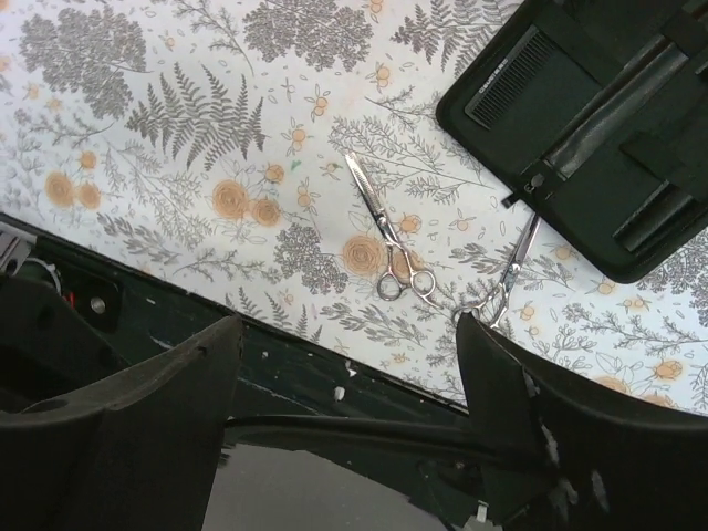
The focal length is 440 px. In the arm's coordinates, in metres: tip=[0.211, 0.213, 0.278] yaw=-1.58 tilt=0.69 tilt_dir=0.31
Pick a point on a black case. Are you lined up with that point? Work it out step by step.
Black case: at (581, 104)
Spot straight below the gripper: (427, 228)
Offset right in the image ≈ 0.117 m
Offset up in the image ≈ 0.102 m
Image right, in the arm's axes = (cos(yaw), sin(yaw)) = (cos(-1.58), sin(-1.58)) = (-0.009, -1.000)
Image up, in the arm's axes = (-sin(yaw), cos(yaw)) = (1.000, -0.009)
Move = offset right × image right + offset up × image up = 0.117 × (-0.009, -1.000) + 0.102 × (1.000, -0.009) = (0.101, -0.118) m
New position = tip + move = (0.211, 0.213) + (0.101, -0.118) = (0.312, 0.095) m
Length of the move = √(0.101² + (-0.118)²) = 0.155 m
Lined up (within 0.02 m)? 0.155 ≥ 0.02, so no
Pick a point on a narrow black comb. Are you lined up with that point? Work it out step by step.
Narrow black comb: at (507, 82)
Spot straight below the gripper: (427, 228)
Offset right in the image ≈ 0.060 m
Offset up in the image ≈ 0.120 m
Image right, in the arm's axes = (cos(yaw), sin(yaw)) = (cos(-1.58), sin(-1.58)) = (-0.009, -1.000)
Image up, in the arm's axes = (-sin(yaw), cos(yaw)) = (1.000, -0.009)
Move = offset right × image right + offset up × image up = 0.060 × (-0.009, -1.000) + 0.120 × (1.000, -0.009) = (0.119, -0.061) m
New position = tip + move = (0.211, 0.213) + (0.119, -0.061) = (0.330, 0.152) m
Length of the move = √(0.119² + (-0.061)²) = 0.134 m
Lined up (within 0.02 m)? 0.134 ≥ 0.02, so no
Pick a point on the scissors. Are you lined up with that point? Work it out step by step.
Scissors: at (389, 288)
Spot straight below the gripper: (427, 228)
Offset right in the image ≈ -0.034 m
Offset up in the image ≈ -0.060 m
Image right, in the arm's axes = (cos(yaw), sin(yaw)) = (cos(-1.58), sin(-1.58)) = (-0.009, -1.000)
Image up, in the arm's axes = (-sin(yaw), cos(yaw)) = (1.000, -0.009)
Move = offset right × image right + offset up × image up = -0.034 × (-0.009, -1.000) + (-0.060) × (1.000, -0.009) = (-0.060, 0.035) m
New position = tip + move = (0.211, 0.213) + (-0.060, 0.035) = (0.151, 0.248) m
Length of the move = √((-0.060)² + 0.035²) = 0.069 m
Lined up (within 0.02 m)? 0.069 ≥ 0.02, so no
